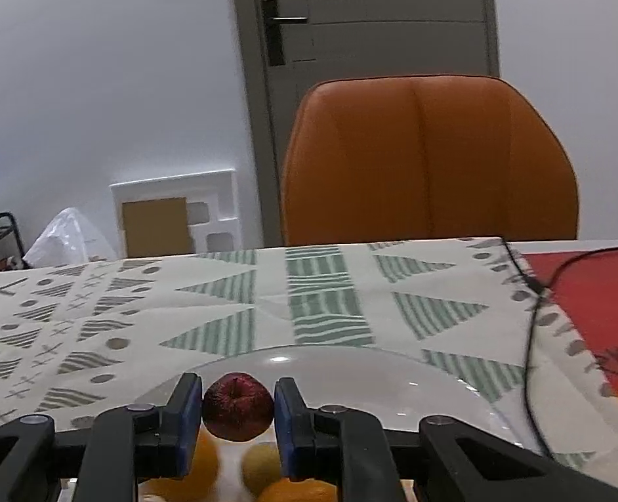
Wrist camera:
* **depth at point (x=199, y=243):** 1.79 metres
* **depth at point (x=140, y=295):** 0.44 metres
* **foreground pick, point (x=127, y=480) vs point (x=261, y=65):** Point (x=127, y=480)
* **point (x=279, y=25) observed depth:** 1.55 metres
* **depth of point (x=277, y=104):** 1.65 metres
